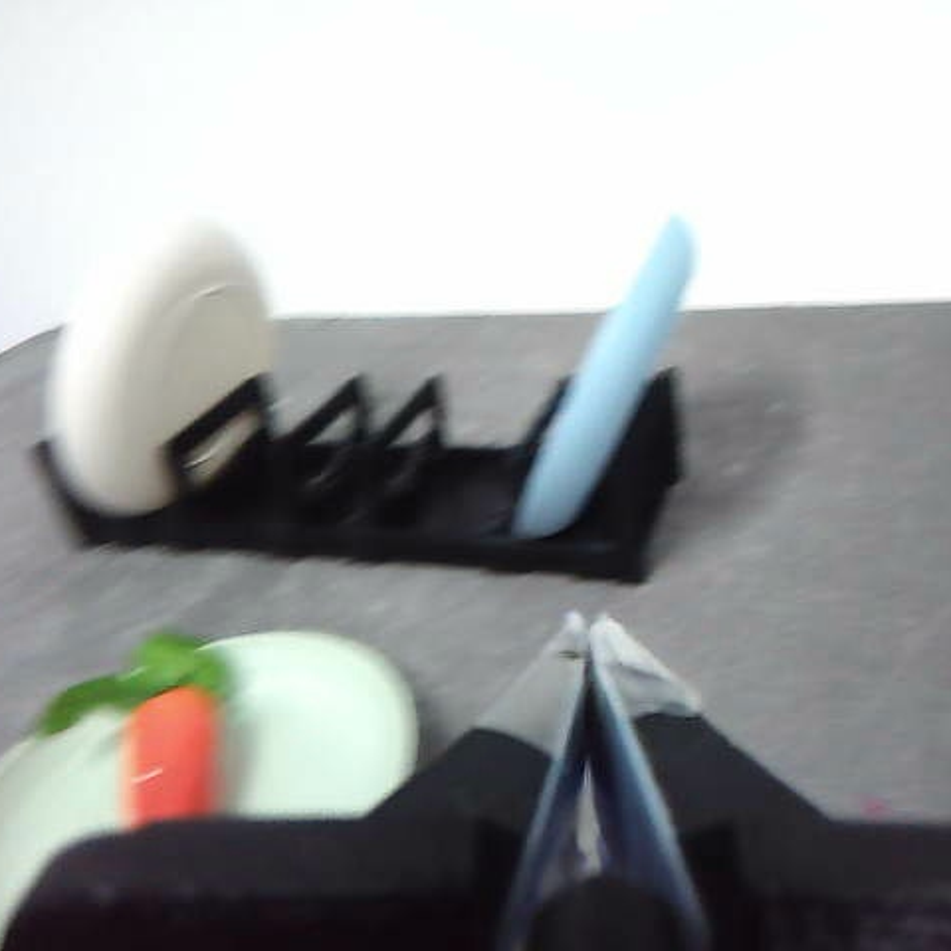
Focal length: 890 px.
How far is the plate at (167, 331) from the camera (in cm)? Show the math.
Physical span ≈ 17.0 cm
Edge pixels: (66, 474), (239, 248)
Span in pixels = √((239 − 66)² + (474 − 248)²) = 285 px
Distance = focal length × physical span / span in pixels = 890 × 17.0 / 285 = 53.1 cm
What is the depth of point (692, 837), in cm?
7.4
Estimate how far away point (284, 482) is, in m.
0.546
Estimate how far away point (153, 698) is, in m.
0.411
